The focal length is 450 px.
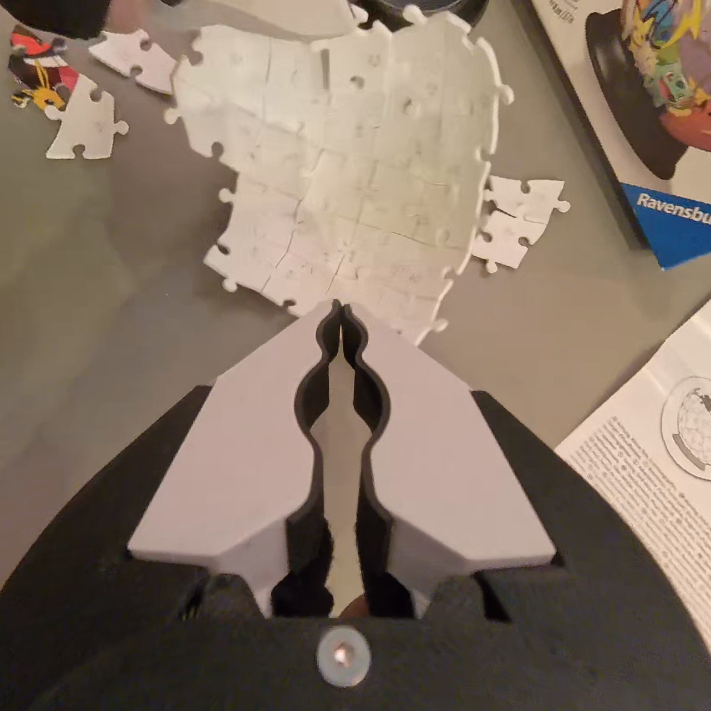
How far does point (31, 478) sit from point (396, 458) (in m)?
0.176

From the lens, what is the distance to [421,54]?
14.0 centimetres

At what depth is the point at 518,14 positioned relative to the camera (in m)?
0.236

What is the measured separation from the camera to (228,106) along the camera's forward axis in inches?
6.54

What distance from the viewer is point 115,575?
0.060 metres

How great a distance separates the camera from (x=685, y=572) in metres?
0.220

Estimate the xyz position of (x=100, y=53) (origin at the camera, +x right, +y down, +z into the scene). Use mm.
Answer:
(-116, -137, 197)

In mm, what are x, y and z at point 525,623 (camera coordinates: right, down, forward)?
(21, 34, 58)

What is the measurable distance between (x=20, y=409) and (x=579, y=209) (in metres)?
0.277

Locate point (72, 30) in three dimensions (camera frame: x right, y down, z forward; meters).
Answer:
(-0.071, -0.082, 0.109)

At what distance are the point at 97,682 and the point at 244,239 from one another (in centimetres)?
16.8

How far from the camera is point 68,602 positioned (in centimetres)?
5.7

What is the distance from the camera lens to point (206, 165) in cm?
20.4

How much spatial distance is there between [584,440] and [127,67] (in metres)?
0.277

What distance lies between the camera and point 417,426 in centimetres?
8.7

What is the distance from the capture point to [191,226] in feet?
0.657

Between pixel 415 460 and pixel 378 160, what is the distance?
0.427 feet
